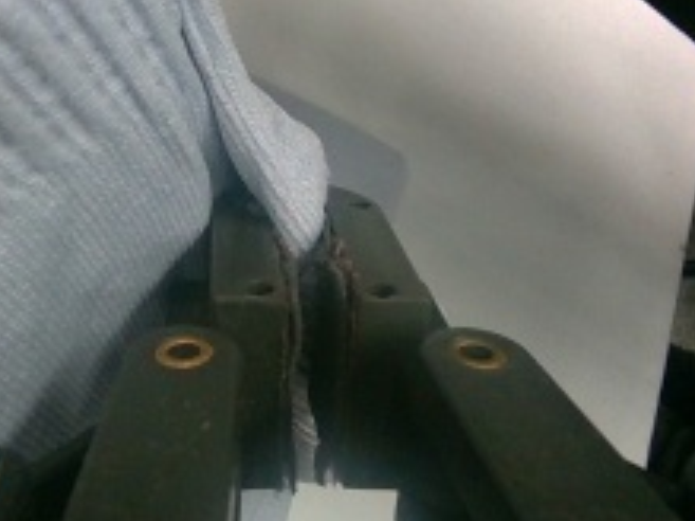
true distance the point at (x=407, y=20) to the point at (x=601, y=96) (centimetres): 7.2
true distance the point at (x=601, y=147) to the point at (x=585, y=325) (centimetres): 6.2
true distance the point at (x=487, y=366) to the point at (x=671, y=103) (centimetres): 21.6
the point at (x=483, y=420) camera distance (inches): 2.6
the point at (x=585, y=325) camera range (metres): 0.213
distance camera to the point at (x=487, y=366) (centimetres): 7.5
